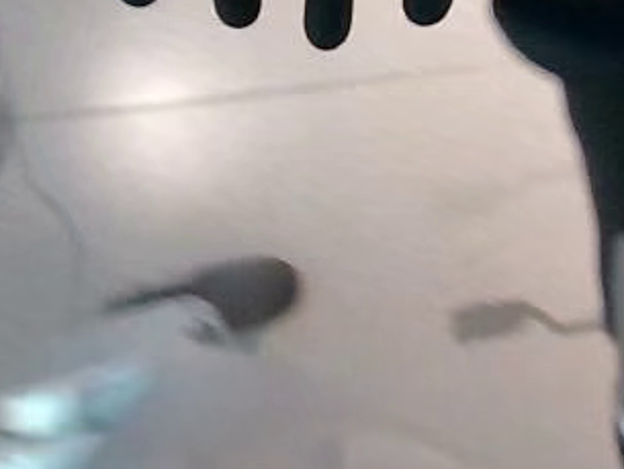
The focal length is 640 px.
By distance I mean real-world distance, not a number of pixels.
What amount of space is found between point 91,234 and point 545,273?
463 millimetres

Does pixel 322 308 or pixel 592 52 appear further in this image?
pixel 322 308

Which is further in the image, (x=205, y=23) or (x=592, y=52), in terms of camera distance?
(x=205, y=23)

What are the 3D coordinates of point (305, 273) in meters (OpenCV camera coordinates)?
(-0.006, 0.038, 0.633)

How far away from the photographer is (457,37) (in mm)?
694

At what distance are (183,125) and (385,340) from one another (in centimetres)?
29.3

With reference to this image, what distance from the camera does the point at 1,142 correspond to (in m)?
0.609

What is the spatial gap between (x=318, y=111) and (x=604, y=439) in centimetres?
45.0

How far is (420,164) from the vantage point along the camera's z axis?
0.668 metres

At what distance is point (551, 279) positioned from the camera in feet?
2.225

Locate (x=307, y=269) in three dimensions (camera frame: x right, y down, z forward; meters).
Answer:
(-0.004, 0.034, 0.633)

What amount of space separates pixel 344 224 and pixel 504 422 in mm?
257

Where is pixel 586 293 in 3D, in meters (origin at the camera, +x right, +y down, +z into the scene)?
(0.290, 0.062, 0.683)

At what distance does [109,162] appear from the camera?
61.5cm

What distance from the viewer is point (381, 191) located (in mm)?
657

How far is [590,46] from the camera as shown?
82mm

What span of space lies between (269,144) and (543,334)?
13.58 inches

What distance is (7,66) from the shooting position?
24.10 inches

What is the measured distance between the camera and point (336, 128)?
2.151 ft

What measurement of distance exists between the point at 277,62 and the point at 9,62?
0.258 metres
